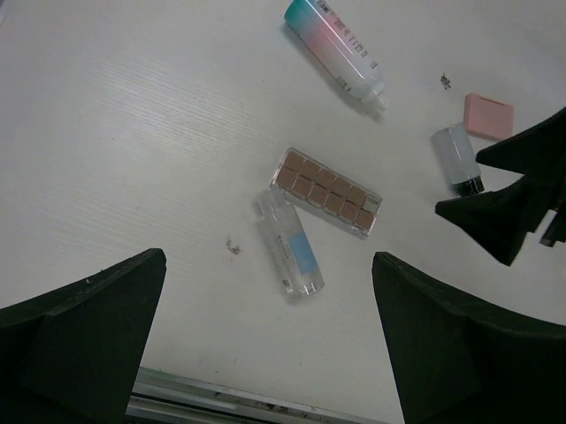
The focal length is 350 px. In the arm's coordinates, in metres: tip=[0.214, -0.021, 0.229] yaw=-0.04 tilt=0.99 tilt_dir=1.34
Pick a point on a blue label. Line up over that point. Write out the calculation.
Blue label: at (290, 243)
Where the gripper would land: (216, 250)
Gap right in the picture ≈ 0.068 m
Gap up in the picture ≈ 0.007 m
Picture right, in the arm's axes = (cos(yaw), sin(yaw)) = (cos(-0.04), sin(-0.04)) = (0.999, -0.040)
Picture up, in the arm's axes = (-sin(yaw), cos(yaw)) = (0.040, 0.999)
Move = gap right × picture right + gap up × picture up = 0.068 × (0.999, -0.040) + 0.007 × (0.040, 0.999) = (0.068, 0.004) m
Target = tip + move = (0.214, -0.021) + (0.068, 0.004) = (0.282, -0.017) m
Distance to move = √(0.068² + 0.004²) = 0.068 m
Lined up before the move (within 0.02 m)? 0.068 ≥ 0.02, so no
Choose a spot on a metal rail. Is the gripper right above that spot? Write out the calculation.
Metal rail: at (221, 397)
Where the gripper would land: (216, 250)
Gap right in the picture ≈ 0.007 m
Gap up in the picture ≈ -0.154 m
Picture right, in the arm's axes = (cos(yaw), sin(yaw)) = (cos(-0.04), sin(-0.04)) = (0.999, -0.040)
Picture up, in the arm's axes = (-sin(yaw), cos(yaw)) = (0.040, 0.999)
Move = gap right × picture right + gap up × picture up = 0.007 × (0.999, -0.040) + (-0.154) × (0.040, 0.999) = (0.001, -0.154) m
Target = tip + move = (0.214, -0.021) + (0.001, -0.154) = (0.215, -0.175) m
Distance to move = √(0.001² + (-0.154)²) = 0.154 m
Lined up (within 0.02 m)? 0.154 ≥ 0.02, so no
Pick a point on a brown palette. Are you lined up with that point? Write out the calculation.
Brown palette: at (327, 192)
Where the gripper would land: (216, 250)
Gap right in the picture ≈ 0.121 m
Gap up in the picture ≈ 0.065 m
Picture right, in the arm's axes = (cos(yaw), sin(yaw)) = (cos(-0.04), sin(-0.04)) = (0.999, -0.040)
Picture up, in the arm's axes = (-sin(yaw), cos(yaw)) = (0.040, 0.999)
Move = gap right × picture right + gap up × picture up = 0.121 × (0.999, -0.040) + 0.065 × (0.040, 0.999) = (0.123, 0.060) m
Target = tip + move = (0.214, -0.021) + (0.123, 0.060) = (0.337, 0.039) m
Distance to move = √(0.123² + 0.060²) = 0.137 m
Lined up (within 0.02 m)? 0.137 ≥ 0.02, so no
